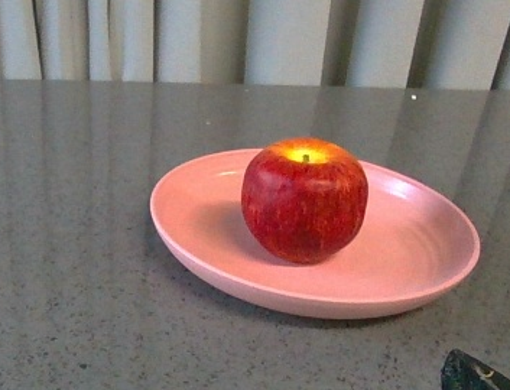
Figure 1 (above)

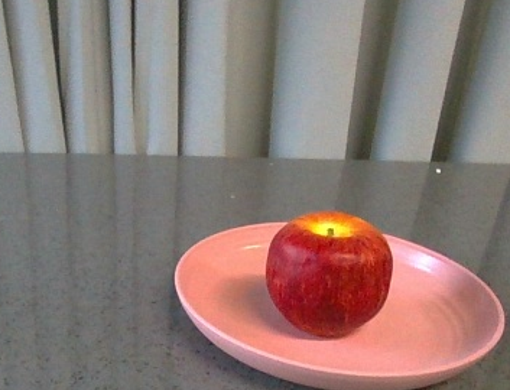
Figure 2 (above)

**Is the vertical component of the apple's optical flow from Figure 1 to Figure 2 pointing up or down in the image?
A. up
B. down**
B

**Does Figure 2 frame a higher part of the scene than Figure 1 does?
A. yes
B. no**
A

